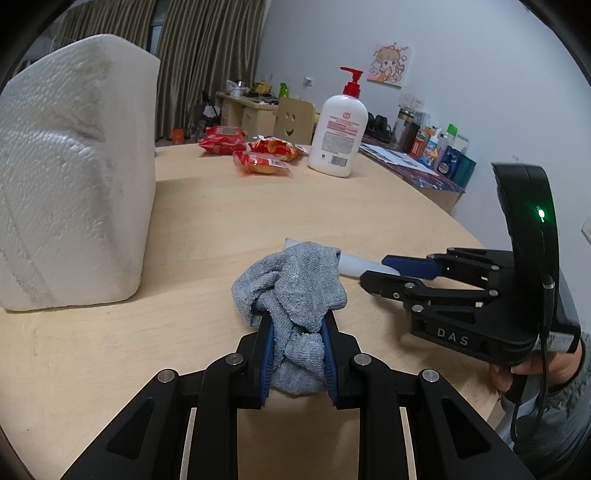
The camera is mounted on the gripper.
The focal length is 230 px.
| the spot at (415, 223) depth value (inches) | 12.5 |
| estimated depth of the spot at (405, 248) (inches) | 10.0 |
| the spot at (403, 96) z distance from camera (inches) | 37.0 |
